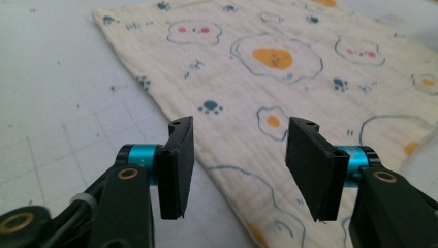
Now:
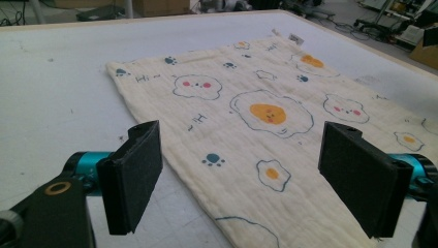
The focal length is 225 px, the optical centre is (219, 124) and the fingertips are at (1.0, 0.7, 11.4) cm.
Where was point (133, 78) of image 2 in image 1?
[123, 26]
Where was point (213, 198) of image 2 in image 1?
[207, 147]
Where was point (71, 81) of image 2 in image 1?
[56, 31]
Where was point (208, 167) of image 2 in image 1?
[204, 115]
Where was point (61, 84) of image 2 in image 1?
[45, 35]
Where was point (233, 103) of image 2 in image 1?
[235, 49]
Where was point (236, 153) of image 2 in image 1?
[235, 100]
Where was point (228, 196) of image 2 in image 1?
[224, 145]
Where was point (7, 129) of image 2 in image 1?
out of view
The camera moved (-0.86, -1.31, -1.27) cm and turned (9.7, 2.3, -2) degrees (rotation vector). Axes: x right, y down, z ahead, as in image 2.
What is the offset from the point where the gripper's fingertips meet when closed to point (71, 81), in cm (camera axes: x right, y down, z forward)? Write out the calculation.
Same point in image 1: (56, 31)
Lens distortion: small
With the camera's turn undone = (56, 31) rotated by (-9.7, -2.3, 2) degrees = (54, 66)
Parallax in x = 54 - 71 = -17 px
Pixels from centre = 54 - 219 = -165 px
Depth = (focal length * move right - pixels from centre * move ahead) / parallax = (225 * (-0.86) - (-165) * (-1.27)) / (-17) = (-193.5 - 209.55) / (-17) = -403.05 / (-17) = 23.7 cm
Right of the camera ≈ -15.7 cm
Down from the camera ≈ -4.6 cm
From the fingertips = (right, down, depth) - fingertips = (-15.7, -4.6, 23.7) - (1.0, 0.7, 11.4) = (-16.7, -5.3, 12.3) cm
Would the fingertips close on that exact spot? no
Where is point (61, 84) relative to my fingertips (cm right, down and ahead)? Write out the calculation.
Same point in image 1: (45, 35)
Lens distortion: small
With the camera's turn undone = (45, 35) rotated by (-9.7, -2.3, 2) degrees = (42, 69)
Parallax in x = 42 - 61 = -19 px
Pixels from centre = 42 - 219 = -177 px
Depth = (focal length * move right - pixels from centre * move ahead) / parallax = (225 * (-0.86) - (-177) * (-1.27)) / (-19) = (-193.5 - 224.79) / (-19) = -418.29 / (-19) = 22.0 cm
Right of the camera ≈ -15.6 cm
Down from the camera ≈ -4.0 cm
From the fingertips = (right, down, depth) - fingertips = (-15.6, -4.0, 22.0) - (1.0, 0.7, 11.4) = (-16.6, -4.7, 10.6) cm
Would the fingertips close on that exact spot? no
